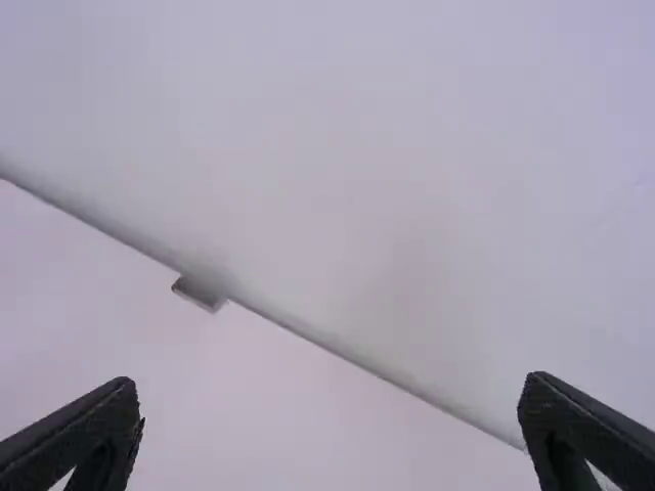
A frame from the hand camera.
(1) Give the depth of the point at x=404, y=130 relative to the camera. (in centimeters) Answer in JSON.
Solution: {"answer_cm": 35.7}
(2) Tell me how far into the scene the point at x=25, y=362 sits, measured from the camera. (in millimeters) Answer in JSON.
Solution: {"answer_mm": 374}
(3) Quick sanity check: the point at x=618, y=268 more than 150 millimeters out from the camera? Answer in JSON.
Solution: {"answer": true}
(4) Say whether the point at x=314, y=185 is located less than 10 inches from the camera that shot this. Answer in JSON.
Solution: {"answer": false}
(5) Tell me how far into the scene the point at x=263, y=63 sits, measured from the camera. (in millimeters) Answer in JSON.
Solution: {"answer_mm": 365}
